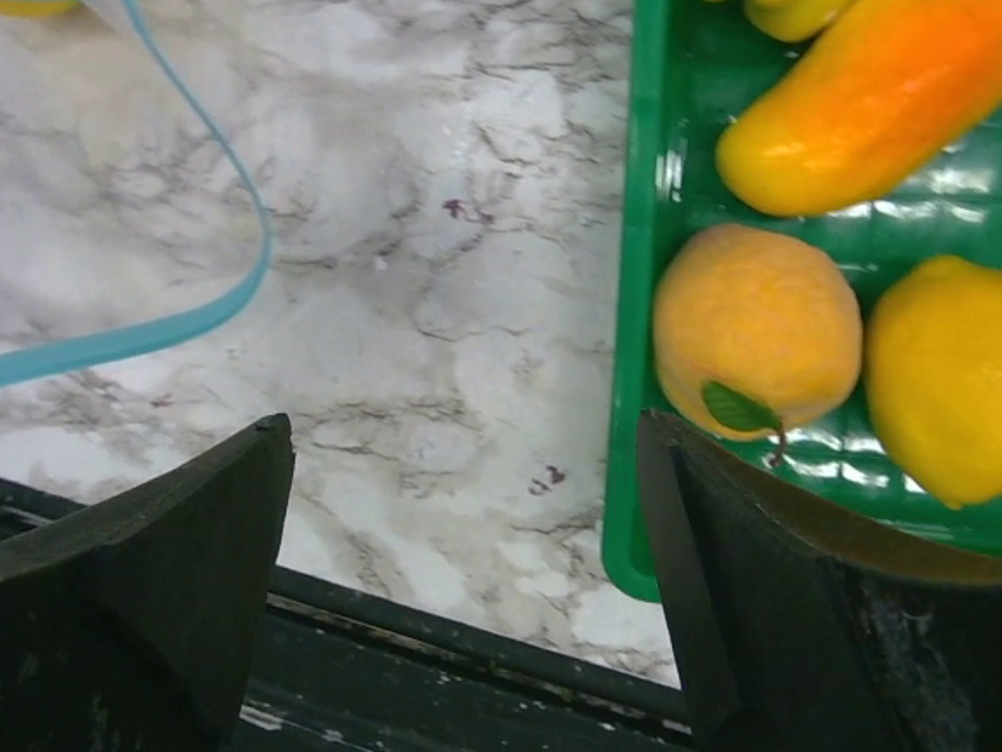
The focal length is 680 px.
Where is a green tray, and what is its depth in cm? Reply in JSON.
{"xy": [705, 61], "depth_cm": 28.1}
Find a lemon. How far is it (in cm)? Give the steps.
Position in the image: (952, 334)
Edge pixels: (954, 257), (954, 507)
Size in the image = 507 − 257 = 250 px
Physical size ≈ 9.0 cm
Depth = focal length × physical size ÷ size in the image = 680 × 9.0 ÷ 250 = 24.5 cm
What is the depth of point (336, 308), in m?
0.341
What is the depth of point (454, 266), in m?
0.324
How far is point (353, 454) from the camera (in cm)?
35.3
